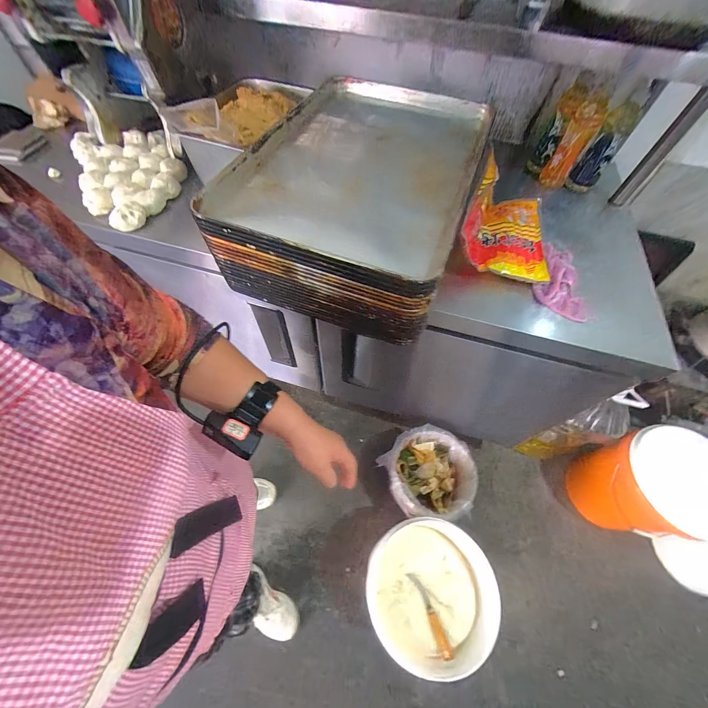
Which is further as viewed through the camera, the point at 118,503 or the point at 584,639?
the point at 584,639

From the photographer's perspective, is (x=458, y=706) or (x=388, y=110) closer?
(x=388, y=110)

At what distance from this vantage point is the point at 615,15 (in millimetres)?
643

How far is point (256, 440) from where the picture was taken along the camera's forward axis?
364mm

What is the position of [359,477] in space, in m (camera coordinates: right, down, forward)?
(0.022, 0.486, 1.172)

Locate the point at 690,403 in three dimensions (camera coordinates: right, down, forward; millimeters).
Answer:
(1188, 174, 1049)

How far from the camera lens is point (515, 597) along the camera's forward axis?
100.0cm

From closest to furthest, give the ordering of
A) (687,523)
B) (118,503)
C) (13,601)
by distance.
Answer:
(13,601), (118,503), (687,523)

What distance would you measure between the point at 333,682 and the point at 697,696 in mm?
1127

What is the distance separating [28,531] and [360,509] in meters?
1.107

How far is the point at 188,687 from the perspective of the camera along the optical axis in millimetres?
883

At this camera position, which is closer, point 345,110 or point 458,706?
point 345,110

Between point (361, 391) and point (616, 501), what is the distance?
3.110ft

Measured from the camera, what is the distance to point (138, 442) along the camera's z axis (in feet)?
0.702

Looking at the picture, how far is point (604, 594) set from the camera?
3.354ft

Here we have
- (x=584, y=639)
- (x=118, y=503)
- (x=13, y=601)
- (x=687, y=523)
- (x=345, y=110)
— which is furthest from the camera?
(x=584, y=639)

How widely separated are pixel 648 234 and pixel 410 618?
1547 mm

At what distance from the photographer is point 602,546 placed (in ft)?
3.655

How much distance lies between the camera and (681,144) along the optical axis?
2.940 feet

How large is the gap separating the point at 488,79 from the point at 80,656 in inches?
55.57

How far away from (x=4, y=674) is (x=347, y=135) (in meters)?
0.815

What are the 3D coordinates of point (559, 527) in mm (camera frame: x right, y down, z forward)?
(786, 663, 1139)

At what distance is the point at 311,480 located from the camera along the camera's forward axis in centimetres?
113.9
